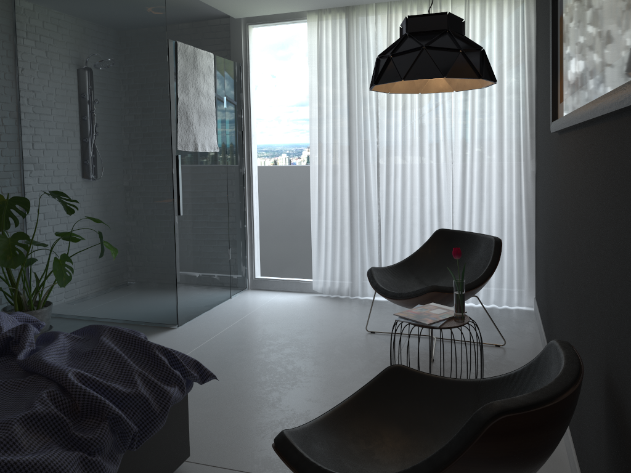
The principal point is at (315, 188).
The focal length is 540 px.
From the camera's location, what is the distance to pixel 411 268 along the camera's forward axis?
3.94 m

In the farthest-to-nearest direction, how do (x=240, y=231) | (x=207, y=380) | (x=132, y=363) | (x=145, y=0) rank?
(x=240, y=231)
(x=145, y=0)
(x=207, y=380)
(x=132, y=363)

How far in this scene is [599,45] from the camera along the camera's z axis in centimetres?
154

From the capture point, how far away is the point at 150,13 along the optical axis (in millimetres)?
3912

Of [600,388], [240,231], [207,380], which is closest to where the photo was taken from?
[600,388]

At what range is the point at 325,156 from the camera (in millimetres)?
4780

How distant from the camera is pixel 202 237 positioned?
4.33 metres

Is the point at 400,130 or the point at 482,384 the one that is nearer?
the point at 482,384

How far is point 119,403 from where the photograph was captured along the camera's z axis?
167 cm

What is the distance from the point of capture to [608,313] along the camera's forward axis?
146cm

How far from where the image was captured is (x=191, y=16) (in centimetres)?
502

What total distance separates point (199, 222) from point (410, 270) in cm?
167

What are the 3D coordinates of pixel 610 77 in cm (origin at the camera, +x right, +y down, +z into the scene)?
(76, -28, 140)

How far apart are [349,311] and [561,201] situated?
2.22 metres

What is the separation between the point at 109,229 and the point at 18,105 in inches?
50.4

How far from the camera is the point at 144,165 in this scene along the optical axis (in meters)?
4.01

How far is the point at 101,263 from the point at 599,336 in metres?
3.59

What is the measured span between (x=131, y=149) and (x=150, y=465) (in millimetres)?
2558

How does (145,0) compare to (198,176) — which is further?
(198,176)

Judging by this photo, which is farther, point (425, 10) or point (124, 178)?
point (425, 10)

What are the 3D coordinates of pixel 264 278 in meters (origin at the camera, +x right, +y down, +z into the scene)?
(-0.48, 0.85, 5.09)

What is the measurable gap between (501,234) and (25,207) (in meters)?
3.52

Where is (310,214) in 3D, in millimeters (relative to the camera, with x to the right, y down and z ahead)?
(-48, 243, 4959)
